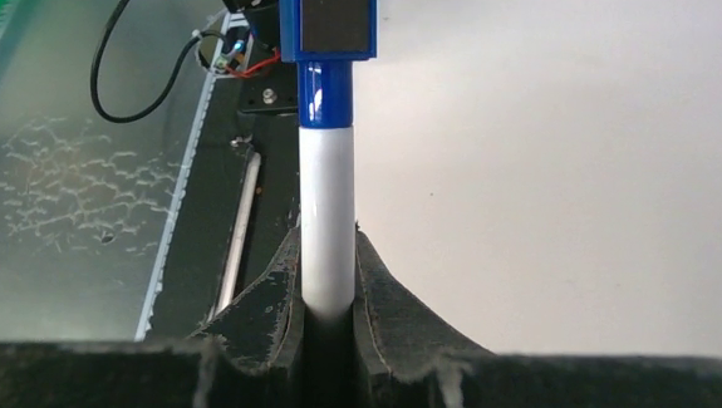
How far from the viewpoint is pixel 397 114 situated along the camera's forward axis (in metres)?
0.47

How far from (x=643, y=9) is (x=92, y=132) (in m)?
0.54

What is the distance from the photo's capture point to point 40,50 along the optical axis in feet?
2.10

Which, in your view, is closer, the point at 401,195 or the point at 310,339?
the point at 310,339

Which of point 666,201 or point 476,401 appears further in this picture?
point 666,201

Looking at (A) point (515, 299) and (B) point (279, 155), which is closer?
(A) point (515, 299)

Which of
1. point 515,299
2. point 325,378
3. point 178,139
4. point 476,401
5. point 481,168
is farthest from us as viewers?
point 178,139

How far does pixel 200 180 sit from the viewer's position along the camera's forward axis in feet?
1.61

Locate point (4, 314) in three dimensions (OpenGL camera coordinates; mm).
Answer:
(-326, -101, -479)

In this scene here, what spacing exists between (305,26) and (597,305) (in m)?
0.34

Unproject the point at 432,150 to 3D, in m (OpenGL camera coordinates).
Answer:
(0.059, 0.045, -0.452)

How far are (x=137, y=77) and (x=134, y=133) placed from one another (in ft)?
0.26

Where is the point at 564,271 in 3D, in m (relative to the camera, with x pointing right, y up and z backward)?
(0.141, -0.047, -0.385)

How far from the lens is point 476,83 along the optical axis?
47.0 centimetres

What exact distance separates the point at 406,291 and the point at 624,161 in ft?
1.19

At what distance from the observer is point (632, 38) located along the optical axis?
0.45 m

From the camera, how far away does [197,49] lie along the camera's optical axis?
56.6 centimetres

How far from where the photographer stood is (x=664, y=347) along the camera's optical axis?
1.150 feet

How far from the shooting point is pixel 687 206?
1.259 ft

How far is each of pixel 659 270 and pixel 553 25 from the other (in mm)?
229

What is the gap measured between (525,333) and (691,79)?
238mm

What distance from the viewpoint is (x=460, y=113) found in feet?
1.51

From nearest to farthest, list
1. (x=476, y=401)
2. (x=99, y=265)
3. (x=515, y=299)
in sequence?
(x=476, y=401)
(x=515, y=299)
(x=99, y=265)
